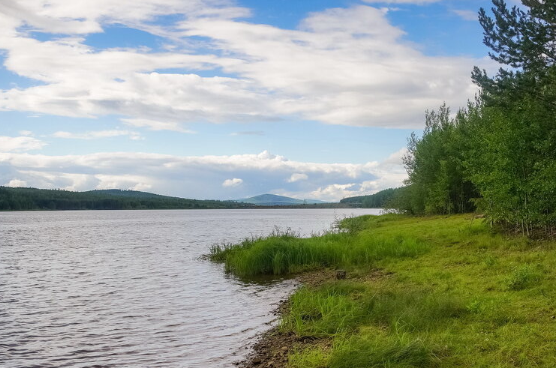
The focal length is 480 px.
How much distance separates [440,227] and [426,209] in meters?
23.7

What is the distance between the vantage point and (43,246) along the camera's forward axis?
4634cm

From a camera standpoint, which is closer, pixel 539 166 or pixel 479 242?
pixel 539 166

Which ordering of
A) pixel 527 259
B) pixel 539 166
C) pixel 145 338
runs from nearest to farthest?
pixel 145 338 → pixel 527 259 → pixel 539 166

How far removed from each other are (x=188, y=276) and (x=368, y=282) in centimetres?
1167

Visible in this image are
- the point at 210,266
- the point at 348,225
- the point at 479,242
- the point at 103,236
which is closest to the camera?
the point at 479,242

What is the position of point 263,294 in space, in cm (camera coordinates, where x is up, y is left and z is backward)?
(-470, 56, -2017)

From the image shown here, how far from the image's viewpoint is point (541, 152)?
73.8 ft

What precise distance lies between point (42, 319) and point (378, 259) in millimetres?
14662

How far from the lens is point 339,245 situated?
26852 mm

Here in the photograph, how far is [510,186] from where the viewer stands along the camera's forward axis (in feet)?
75.1

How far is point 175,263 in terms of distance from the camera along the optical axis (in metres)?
32.3

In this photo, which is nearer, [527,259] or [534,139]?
[527,259]

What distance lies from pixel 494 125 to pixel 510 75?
270 centimetres

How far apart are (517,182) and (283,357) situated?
55.5 feet

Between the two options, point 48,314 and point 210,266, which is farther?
point 210,266

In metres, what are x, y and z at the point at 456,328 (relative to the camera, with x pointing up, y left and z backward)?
(-3.32, -4.10, -10.43)

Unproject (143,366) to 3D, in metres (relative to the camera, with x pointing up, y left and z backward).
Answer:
(-4.26, 3.08, -11.27)

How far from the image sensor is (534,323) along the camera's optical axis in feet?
33.0

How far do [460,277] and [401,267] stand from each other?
4.39 m

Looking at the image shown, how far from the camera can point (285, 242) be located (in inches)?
1088

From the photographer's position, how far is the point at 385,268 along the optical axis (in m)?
21.2

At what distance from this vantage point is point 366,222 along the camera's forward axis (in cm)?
5606
